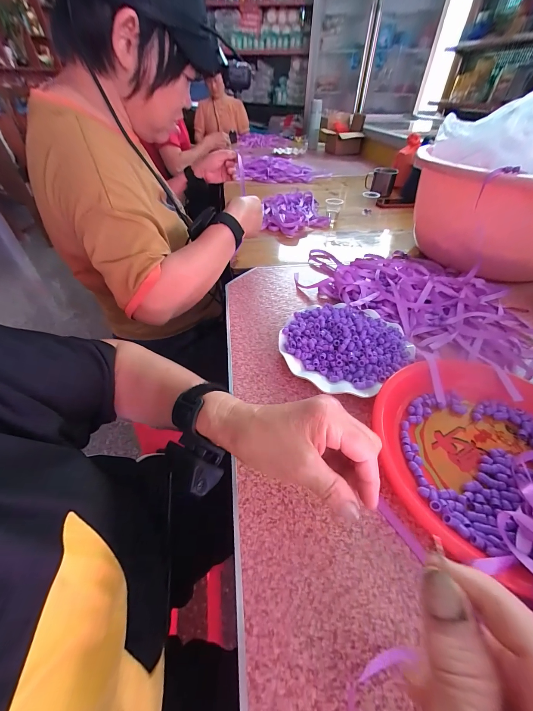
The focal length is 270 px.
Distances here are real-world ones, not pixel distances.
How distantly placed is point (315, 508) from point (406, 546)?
0.081m

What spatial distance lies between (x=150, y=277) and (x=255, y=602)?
0.387 metres

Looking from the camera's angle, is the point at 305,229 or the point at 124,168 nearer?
the point at 124,168

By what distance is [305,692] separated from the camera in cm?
18.0

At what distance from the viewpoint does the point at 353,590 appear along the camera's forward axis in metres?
0.217

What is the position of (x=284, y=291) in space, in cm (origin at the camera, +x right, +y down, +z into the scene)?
(3.5, -12.3, 53.2)

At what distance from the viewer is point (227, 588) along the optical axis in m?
0.787

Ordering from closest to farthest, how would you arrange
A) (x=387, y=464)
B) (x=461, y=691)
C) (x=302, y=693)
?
1. (x=461, y=691)
2. (x=302, y=693)
3. (x=387, y=464)

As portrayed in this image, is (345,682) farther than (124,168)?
No

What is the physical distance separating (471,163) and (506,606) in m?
0.612

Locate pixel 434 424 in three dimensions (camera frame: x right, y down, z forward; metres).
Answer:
(0.190, 0.078, 0.311)

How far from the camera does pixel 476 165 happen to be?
46.2cm

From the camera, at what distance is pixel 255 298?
20.36 inches

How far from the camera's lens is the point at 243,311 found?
1.599 feet

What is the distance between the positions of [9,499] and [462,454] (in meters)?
0.387

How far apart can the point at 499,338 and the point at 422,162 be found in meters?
0.406

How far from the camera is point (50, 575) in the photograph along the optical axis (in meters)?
0.179

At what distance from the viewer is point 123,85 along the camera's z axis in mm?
407

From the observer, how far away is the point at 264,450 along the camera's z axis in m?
0.202

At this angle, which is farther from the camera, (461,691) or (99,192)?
(99,192)

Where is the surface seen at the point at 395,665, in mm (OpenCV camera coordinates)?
(88, 213, 188)

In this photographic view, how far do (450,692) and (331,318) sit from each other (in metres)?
0.357

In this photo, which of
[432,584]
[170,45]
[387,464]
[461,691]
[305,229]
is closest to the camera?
[461,691]
